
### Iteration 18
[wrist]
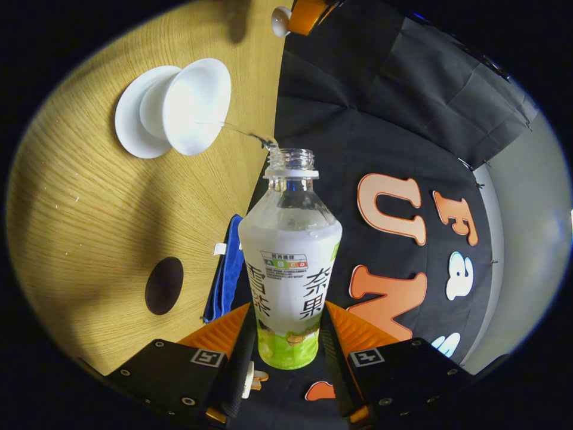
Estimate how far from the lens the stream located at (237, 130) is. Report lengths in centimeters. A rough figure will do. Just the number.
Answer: 35
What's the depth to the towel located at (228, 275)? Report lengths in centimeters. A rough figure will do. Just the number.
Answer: 47
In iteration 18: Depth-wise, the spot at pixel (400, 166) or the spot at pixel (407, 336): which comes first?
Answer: spot at pixel (407, 336)
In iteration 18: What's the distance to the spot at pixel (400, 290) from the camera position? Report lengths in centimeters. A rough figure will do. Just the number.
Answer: 49

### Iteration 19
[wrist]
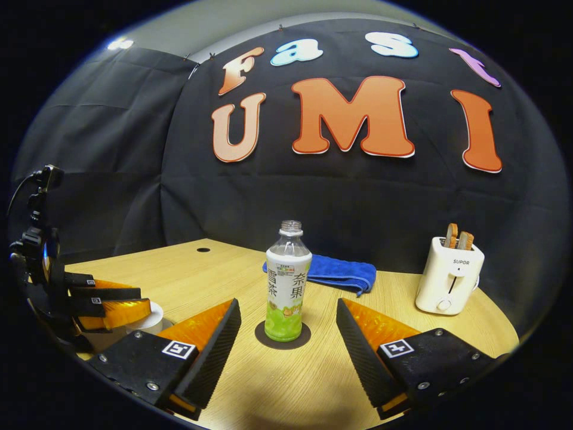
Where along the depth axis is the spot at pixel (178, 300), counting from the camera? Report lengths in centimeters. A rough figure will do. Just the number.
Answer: 31
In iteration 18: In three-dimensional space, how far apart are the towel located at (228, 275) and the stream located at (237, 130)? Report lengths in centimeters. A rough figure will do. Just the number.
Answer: 40
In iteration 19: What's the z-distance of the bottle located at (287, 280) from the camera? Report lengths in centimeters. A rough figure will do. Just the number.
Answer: 21
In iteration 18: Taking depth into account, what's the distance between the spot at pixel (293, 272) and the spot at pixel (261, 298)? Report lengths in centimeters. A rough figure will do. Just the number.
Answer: 3
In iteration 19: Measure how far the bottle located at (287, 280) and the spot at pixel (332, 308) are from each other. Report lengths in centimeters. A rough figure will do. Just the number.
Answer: 20
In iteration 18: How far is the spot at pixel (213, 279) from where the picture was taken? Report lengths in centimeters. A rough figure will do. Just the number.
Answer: 44
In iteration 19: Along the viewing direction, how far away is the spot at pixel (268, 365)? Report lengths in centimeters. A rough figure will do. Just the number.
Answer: 18
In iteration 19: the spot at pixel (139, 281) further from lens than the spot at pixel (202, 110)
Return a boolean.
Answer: false
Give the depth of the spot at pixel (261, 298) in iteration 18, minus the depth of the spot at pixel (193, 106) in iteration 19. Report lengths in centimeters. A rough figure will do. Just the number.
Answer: -66
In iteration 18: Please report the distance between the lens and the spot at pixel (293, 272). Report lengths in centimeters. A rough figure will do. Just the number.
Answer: 9
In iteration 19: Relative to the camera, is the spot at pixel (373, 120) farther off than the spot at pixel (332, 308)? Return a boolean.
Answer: true
